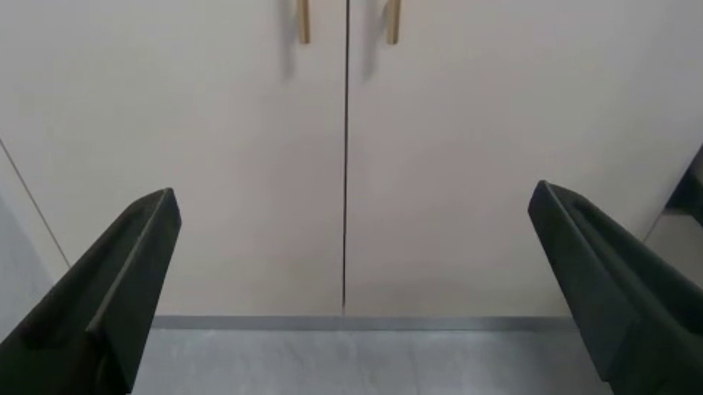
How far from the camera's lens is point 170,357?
33.35 inches

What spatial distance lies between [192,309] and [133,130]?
1.102 ft

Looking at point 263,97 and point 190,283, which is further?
point 190,283

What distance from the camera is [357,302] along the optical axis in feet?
2.502

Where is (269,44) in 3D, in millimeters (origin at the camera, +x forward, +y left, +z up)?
(484, 84, 154)

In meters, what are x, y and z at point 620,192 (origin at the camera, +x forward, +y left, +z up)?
(0.623, -0.340, 0.006)

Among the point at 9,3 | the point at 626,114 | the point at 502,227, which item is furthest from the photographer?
the point at 502,227

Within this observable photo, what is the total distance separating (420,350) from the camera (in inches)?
34.37

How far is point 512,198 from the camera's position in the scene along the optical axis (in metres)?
0.625

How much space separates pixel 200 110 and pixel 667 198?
589 millimetres

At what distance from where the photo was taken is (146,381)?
808 mm

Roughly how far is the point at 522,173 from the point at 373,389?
0.455 meters

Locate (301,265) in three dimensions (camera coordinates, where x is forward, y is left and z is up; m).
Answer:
(0.699, 0.075, -0.101)

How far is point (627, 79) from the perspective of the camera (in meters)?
0.521

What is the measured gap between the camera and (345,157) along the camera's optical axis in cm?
57.8

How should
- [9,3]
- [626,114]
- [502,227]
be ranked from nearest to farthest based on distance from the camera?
[9,3]
[626,114]
[502,227]

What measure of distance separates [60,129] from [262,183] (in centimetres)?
24.3

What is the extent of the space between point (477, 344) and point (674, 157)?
46.2 cm

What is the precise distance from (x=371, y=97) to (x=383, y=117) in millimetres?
29

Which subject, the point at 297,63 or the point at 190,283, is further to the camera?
the point at 190,283

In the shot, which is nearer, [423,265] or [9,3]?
[9,3]

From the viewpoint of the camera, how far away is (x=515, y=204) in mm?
632

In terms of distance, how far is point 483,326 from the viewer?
90.2 centimetres
